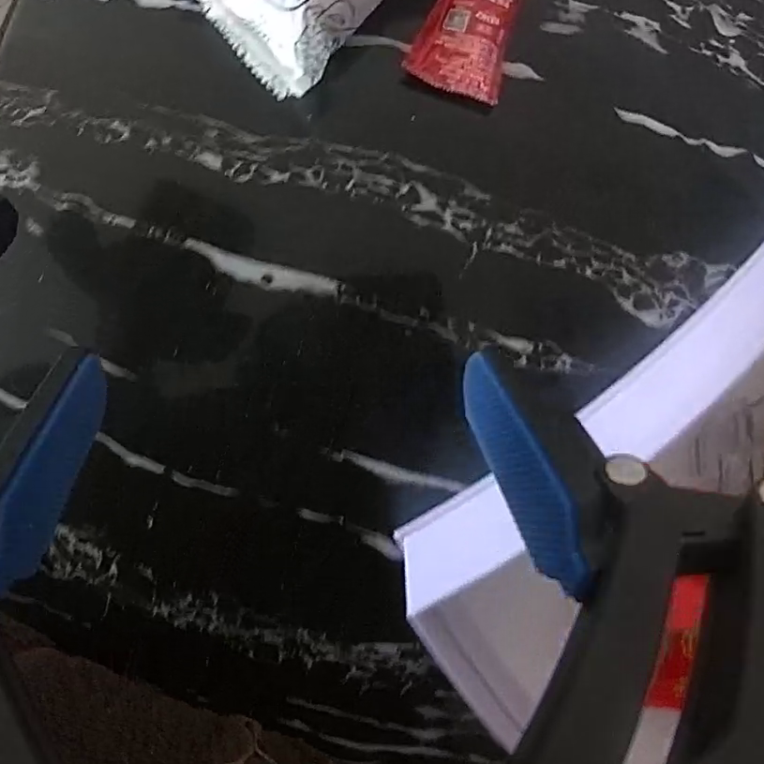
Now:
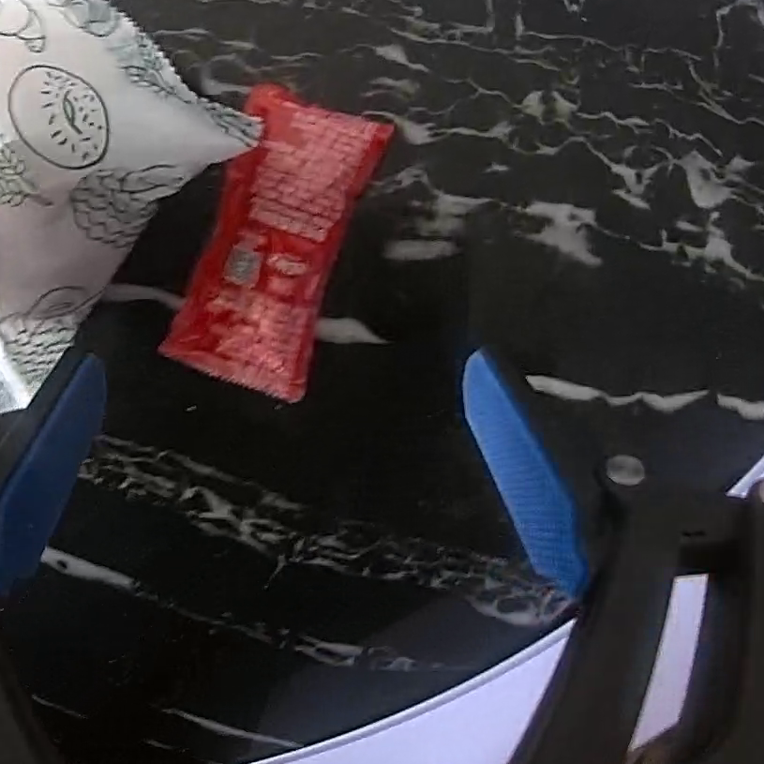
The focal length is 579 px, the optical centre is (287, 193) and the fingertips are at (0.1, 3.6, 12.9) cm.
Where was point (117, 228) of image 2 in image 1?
out of view
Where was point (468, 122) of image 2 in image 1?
out of view
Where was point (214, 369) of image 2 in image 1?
[437, 83]
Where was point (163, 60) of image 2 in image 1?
out of view
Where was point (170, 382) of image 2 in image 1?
[397, 100]
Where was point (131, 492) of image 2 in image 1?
[355, 191]
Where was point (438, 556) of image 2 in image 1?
[589, 246]
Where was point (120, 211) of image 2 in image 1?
out of view
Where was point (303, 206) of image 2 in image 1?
out of view
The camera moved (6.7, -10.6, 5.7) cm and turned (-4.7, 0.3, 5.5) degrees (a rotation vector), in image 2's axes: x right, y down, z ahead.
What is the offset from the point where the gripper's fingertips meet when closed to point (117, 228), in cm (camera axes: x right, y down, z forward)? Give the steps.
Same point in image 1: out of view, so can't triangulate
Estimated depth ≈ 13.3 cm
Right of the camera = (x − centre x) × depth / focal length = (117 − 287) × 13.3 / 579 = -3.9 cm
Down from the camera = (y − centre y) × depth / focal length = (228 − 193) × 13.3 / 579 = 0.8 cm
Offset = (right, down, depth) − fingertips = (-3.9, 0.8, 13.3) − (0.1, 3.6, 12.9) = (-4.0, -2.8, 0.4) cm
Between the fingers? no
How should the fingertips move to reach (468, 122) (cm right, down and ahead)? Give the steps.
Same point in image 1: out of view, so can't triangulate
Estimated depth ≈ 14.2 cm
Right of the camera ≈ 4.6 cm
Down from the camera ≈ -1.8 cm
Offset = (right, down, depth) − fingertips = (4.6, -1.8, 14.2) − (0.1, 3.6, 12.9) = (4.5, -5.4, 1.3) cm
Between the fingers? no
